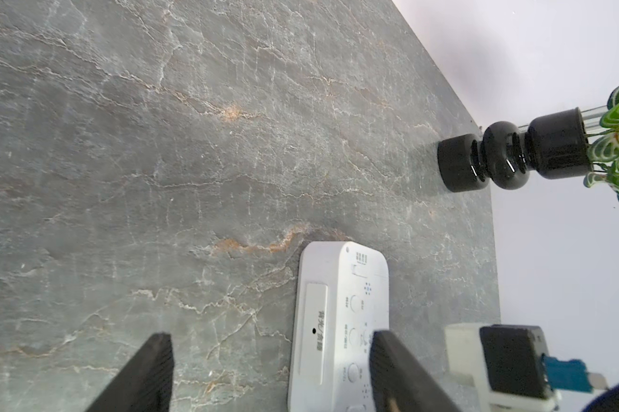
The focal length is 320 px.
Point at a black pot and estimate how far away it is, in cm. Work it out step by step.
Location: (547, 149)
Edge pixels: (507, 122), (519, 187)
Span in the image = sqrt((519 - 507)^2 + (187 - 122)^2) = 66 px
Physical span: about 9.6 cm
Distance from the camera = focal length * physical span / span in the image = 320 * 9.6 / 66 = 46.5 cm
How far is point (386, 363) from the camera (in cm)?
8.4
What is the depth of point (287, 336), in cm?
26.5
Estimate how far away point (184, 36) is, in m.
0.249
